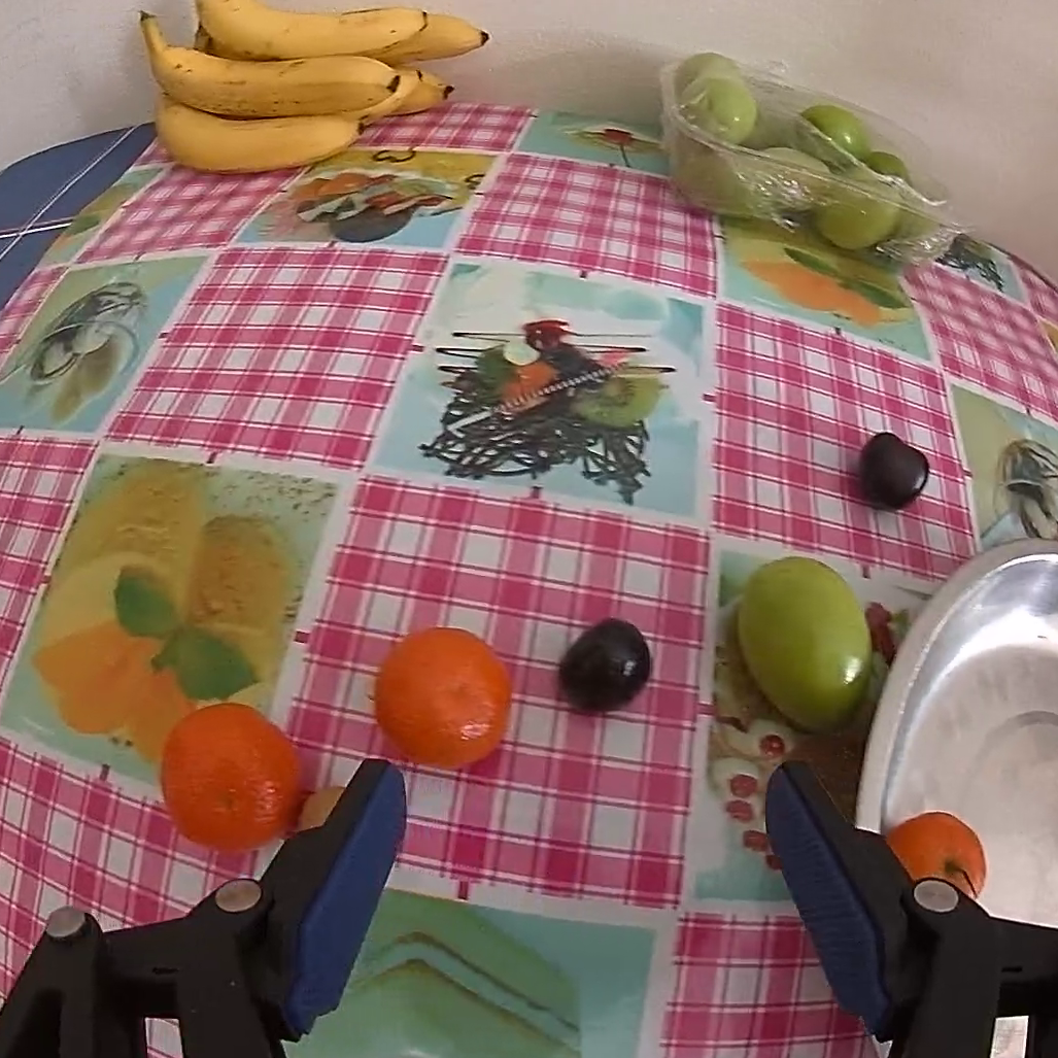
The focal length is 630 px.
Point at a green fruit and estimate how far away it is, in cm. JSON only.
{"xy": [804, 636], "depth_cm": 16.9}
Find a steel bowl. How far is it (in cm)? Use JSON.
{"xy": [1038, 678], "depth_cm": 20.9}
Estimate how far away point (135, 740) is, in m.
0.162
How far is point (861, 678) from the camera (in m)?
0.170
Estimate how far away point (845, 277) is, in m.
0.288
